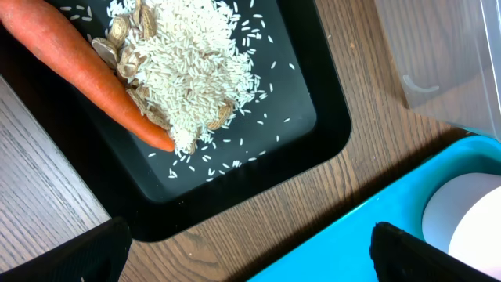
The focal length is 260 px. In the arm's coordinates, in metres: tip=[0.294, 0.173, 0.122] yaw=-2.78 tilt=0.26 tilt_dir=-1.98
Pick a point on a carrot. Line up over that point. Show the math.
Carrot: at (32, 19)
Going straight down, the gripper lands at: (223, 141)
Offset right in the picture ≈ -0.111 m
Offset up in the picture ≈ 0.085 m
Picture right, in the arm's axes = (cos(yaw), sin(yaw)) = (cos(-2.78), sin(-2.78)) = (-0.935, -0.354)
Picture up, in the arm's axes = (-sin(yaw), cos(yaw)) = (0.354, -0.935)
Move = offset right * picture right + offset up * picture up = -0.111 * (-0.935, -0.354) + 0.085 * (0.354, -0.935) = (0.134, -0.040) m
New position = tip + move = (0.294, 0.173) + (0.134, -0.040) = (0.428, 0.133) m
Length of the move = sqrt(0.134^2 + (-0.040)^2) = 0.140 m
Already lined up (within 0.02 m)? 0.140 >= 0.02, so no
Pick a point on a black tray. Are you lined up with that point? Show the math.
Black tray: at (162, 204)
Going straight down, the gripper lands at: (223, 141)
Offset right in the picture ≈ -0.055 m
Offset up in the picture ≈ -0.054 m
Picture right, in the arm's axes = (cos(yaw), sin(yaw)) = (cos(-2.78), sin(-2.78)) = (-0.935, -0.354)
Picture up, in the arm's axes = (-sin(yaw), cos(yaw)) = (0.354, -0.935)
Move = offset right * picture right + offset up * picture up = -0.055 * (-0.935, -0.354) + (-0.054) * (0.354, -0.935) = (0.032, 0.070) m
New position = tip + move = (0.294, 0.173) + (0.032, 0.070) = (0.326, 0.243) m
Length of the move = sqrt(0.032^2 + 0.070^2) = 0.077 m
Lined up (within 0.02 m)? 0.077 >= 0.02, so no
